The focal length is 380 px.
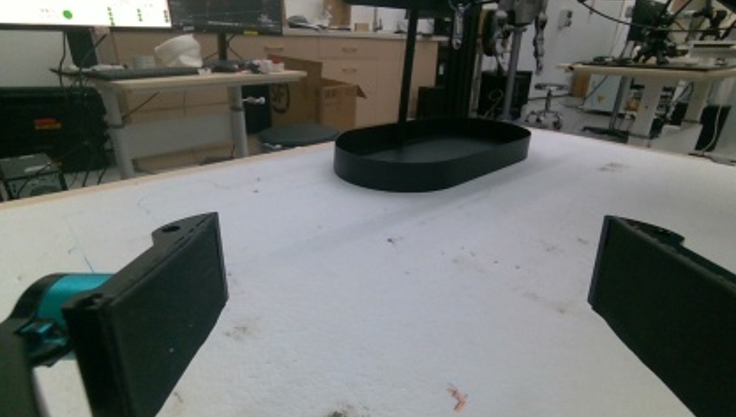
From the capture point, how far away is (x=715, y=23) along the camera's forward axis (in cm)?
181.2

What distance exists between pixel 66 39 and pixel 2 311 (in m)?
1.67

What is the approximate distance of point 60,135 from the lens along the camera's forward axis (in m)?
2.09

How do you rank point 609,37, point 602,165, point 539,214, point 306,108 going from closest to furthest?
point 539,214
point 602,165
point 306,108
point 609,37

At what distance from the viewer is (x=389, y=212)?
329mm

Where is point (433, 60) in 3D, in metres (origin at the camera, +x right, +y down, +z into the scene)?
(0.560, -1.266, 3.281)

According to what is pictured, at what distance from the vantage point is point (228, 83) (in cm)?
141.6

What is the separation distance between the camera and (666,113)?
2.40 metres

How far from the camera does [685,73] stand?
5.258ft

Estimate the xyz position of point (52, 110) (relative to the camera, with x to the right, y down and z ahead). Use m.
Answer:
(-1.688, -0.524, 2.036)

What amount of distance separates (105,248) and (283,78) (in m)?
1.49

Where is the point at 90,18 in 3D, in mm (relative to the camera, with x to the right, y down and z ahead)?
(-972, -666, 1337)

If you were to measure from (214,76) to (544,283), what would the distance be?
4.768 feet

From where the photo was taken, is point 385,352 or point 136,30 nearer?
point 385,352

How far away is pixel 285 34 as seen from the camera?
230.8cm

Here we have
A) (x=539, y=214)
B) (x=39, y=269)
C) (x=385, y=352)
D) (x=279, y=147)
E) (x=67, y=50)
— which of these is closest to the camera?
(x=385, y=352)

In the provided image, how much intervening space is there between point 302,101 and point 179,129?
0.68 metres

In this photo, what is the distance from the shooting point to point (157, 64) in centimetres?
162.0

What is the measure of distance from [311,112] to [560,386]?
6.875 feet

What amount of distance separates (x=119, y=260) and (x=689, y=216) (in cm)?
46.1

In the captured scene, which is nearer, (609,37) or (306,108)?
(306,108)

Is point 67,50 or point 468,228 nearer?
point 468,228

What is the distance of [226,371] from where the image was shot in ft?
0.55
